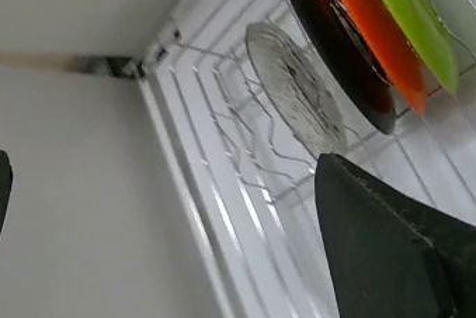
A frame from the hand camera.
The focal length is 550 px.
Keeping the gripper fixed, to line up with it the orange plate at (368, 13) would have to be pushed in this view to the left.
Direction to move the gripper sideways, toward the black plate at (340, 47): right.
